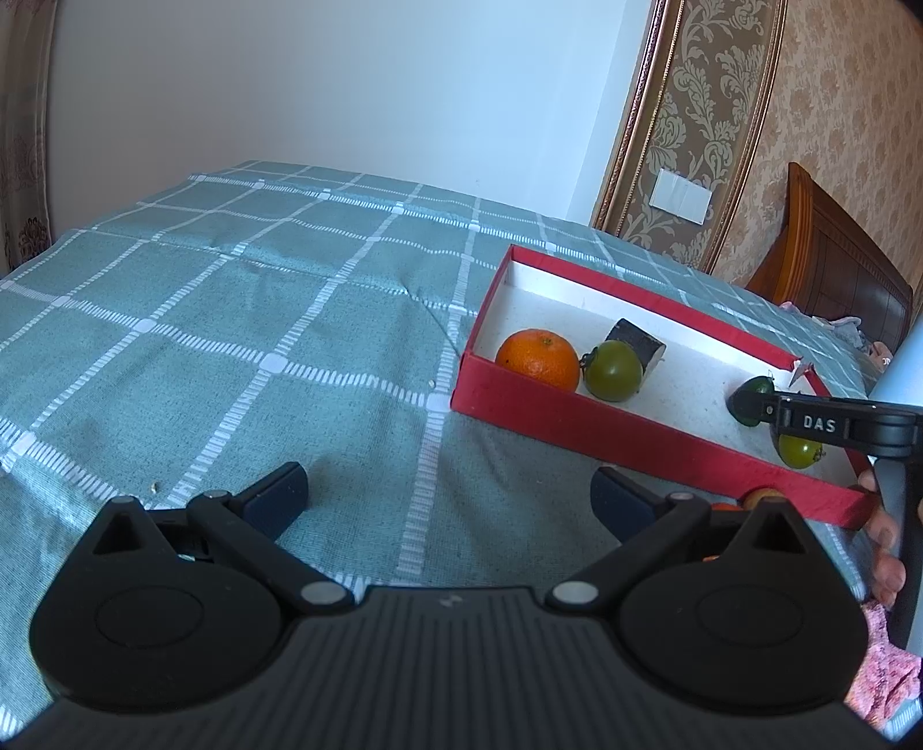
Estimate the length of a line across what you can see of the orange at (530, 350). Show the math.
True size ~ 4.0 cm
Edges: (504, 341), (579, 369)
Size in pixels = sqrt((579 - 504)**2 + (369 - 341)**2) = 80 px
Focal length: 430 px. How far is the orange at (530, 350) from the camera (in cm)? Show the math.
Distance from the camera = focal length * true size / size in pixels = 430 * 4.0 / 80 = 21.5 cm
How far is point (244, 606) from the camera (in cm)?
5.3
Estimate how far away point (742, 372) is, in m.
0.325
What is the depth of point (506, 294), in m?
0.332
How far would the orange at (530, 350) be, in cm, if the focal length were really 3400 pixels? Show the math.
Distance from the camera = focal length * true size / size in pixels = 3400 * 4.0 / 80 = 170.0 cm
